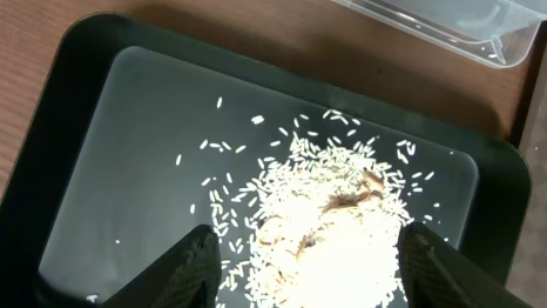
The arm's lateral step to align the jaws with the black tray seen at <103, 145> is 126 mm left.
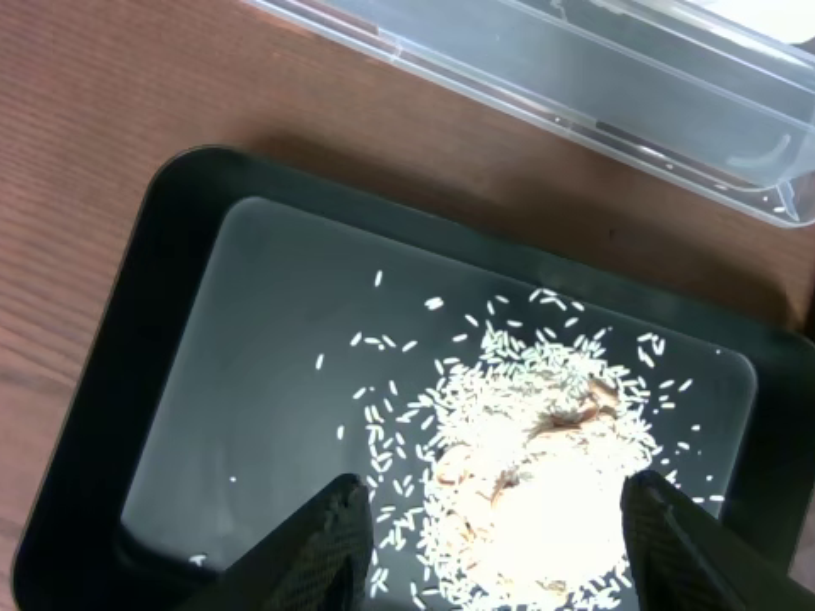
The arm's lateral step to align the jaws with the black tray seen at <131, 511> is 153 mm left.
